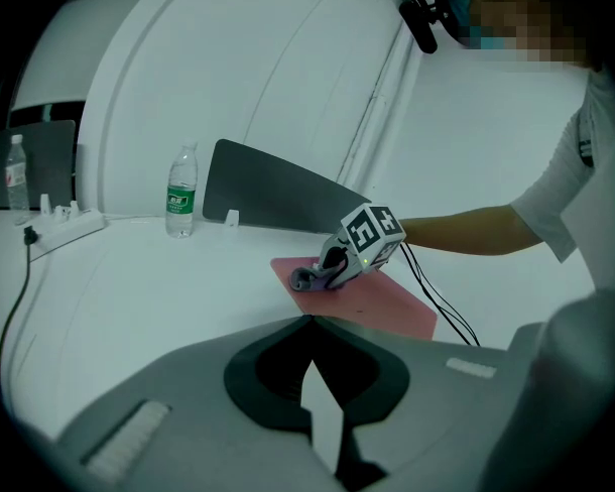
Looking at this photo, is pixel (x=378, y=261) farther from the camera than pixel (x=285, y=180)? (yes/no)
No
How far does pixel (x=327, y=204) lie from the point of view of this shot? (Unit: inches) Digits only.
26.1
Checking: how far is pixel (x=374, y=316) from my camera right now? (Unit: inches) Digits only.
12.5
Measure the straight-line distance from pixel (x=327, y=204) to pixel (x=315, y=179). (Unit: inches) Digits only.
5.4
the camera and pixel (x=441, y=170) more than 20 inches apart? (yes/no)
Yes
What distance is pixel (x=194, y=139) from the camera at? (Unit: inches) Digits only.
14.2
